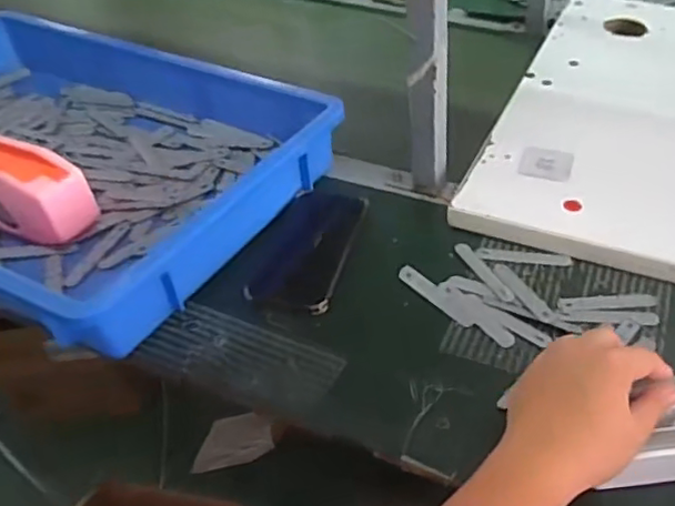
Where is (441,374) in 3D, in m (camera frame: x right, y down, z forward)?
(0.090, 0.104, 0.546)

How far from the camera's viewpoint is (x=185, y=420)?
54.04 inches

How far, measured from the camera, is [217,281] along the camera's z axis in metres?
0.658

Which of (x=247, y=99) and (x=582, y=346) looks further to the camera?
(x=247, y=99)

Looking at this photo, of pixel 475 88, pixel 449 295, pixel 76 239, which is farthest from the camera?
pixel 475 88

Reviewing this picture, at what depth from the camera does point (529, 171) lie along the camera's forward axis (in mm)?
704

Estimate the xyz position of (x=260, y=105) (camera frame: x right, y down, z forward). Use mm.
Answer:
(-88, -175, 818)

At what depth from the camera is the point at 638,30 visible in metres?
0.927

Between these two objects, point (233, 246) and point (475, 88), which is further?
point (475, 88)

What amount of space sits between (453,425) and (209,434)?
929 mm

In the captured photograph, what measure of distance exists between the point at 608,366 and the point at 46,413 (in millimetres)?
1187

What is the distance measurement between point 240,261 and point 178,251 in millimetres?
87

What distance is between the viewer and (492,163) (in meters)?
0.715

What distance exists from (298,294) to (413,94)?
22.7cm

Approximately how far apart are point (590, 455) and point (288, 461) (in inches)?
41.17

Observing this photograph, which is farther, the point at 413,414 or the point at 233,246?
the point at 233,246

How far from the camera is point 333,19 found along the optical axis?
3.784ft

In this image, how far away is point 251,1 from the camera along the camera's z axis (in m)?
1.239

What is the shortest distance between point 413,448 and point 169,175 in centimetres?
44.9

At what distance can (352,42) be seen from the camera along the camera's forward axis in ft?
3.797

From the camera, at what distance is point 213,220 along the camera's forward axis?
0.627m

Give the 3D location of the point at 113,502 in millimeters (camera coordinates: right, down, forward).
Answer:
(-280, 319, 862)

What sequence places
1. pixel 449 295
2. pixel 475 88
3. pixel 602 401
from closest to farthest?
pixel 602 401 < pixel 449 295 < pixel 475 88
